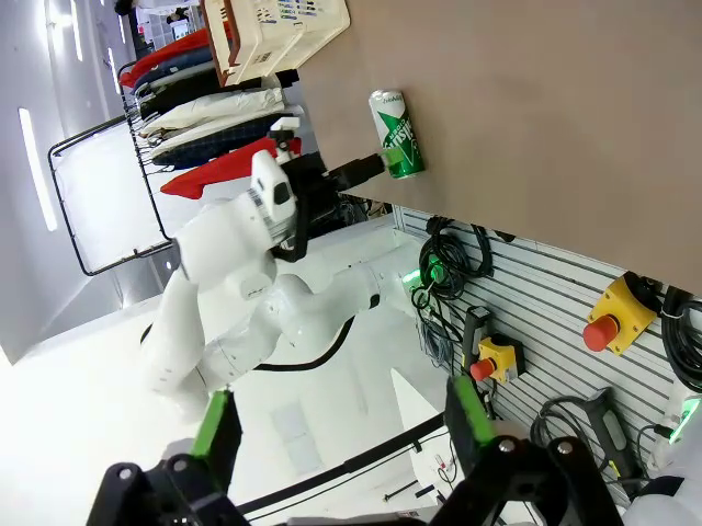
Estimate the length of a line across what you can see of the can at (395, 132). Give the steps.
Physical span ~ 5.1 cm
Opposite edges: (380, 137), (413, 128)
Apparent span = sqrt((413 - 380)**2 + (137 - 128)**2) = 34 px
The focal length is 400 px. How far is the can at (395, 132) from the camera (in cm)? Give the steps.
Depth = focal length * physical span / apparent span = 400 * 5.1 / 34 = 60.0 cm
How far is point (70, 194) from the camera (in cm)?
224.6
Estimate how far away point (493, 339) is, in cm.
77.5
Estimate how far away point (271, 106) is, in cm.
177.7
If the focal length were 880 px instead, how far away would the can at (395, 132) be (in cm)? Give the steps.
Depth = focal length * physical span / apparent span = 880 * 5.1 / 34 = 132.0 cm
